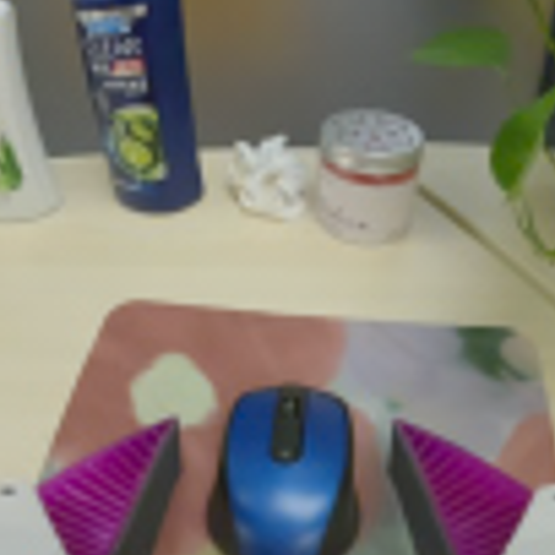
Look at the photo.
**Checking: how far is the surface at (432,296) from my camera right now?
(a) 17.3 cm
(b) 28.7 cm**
(b) 28.7 cm

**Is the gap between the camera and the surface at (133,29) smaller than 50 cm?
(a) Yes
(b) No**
(a) Yes

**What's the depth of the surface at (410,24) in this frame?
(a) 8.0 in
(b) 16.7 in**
(b) 16.7 in

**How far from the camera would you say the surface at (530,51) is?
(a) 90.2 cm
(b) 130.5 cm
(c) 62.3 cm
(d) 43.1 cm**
(d) 43.1 cm

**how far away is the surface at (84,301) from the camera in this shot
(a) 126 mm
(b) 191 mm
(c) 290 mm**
(c) 290 mm

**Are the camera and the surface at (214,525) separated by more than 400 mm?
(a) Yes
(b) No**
(b) No

